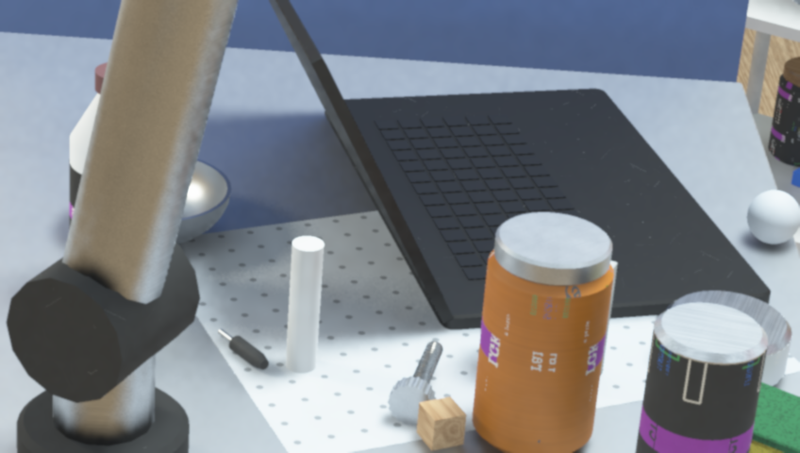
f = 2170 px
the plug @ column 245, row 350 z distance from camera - 4.6ft
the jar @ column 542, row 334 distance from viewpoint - 4.2ft
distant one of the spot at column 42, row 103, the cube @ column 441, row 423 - the spot at column 42, row 103
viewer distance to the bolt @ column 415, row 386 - 4.4ft
